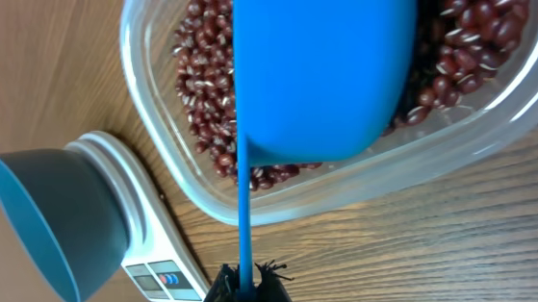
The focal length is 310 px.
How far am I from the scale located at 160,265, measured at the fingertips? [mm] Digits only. 280
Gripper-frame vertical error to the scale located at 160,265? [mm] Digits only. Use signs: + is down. 166
